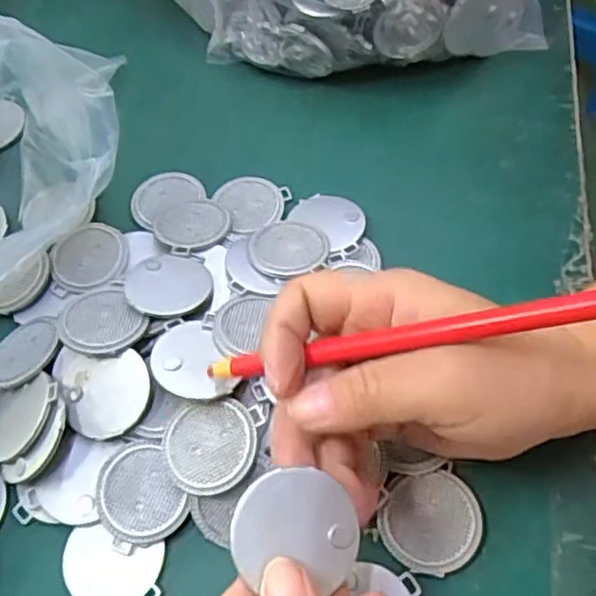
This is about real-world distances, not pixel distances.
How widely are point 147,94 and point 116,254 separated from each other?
126mm

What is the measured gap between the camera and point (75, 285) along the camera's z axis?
335mm

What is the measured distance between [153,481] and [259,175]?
0.174 metres

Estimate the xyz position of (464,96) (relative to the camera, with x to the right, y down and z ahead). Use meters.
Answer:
(0.100, -0.121, 0.386)

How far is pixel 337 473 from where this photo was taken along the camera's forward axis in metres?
0.235

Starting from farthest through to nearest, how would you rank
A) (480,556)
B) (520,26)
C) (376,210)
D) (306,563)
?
1. (520,26)
2. (376,210)
3. (480,556)
4. (306,563)

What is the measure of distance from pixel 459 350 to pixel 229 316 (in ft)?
0.397

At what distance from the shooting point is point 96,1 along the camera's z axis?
445mm

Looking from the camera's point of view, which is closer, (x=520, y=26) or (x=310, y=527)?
(x=310, y=527)

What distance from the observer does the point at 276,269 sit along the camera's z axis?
1.044 ft

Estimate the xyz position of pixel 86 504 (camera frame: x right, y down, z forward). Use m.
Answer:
(-0.089, 0.086, 0.282)

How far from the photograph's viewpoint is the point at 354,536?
218 mm

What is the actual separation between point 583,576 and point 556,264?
14.3cm

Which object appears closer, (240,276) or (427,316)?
(427,316)

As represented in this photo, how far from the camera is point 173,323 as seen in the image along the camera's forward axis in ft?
0.984

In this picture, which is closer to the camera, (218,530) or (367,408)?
(367,408)

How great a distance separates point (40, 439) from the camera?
280 mm

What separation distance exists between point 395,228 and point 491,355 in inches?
5.45

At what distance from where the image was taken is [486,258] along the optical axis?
340 mm

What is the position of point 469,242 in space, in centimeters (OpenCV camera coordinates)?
(9.0, -2.9, 34.4)

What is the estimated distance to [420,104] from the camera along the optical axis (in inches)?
15.12

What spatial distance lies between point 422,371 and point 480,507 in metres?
0.093

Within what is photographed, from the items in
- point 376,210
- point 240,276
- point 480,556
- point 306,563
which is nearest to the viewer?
point 306,563
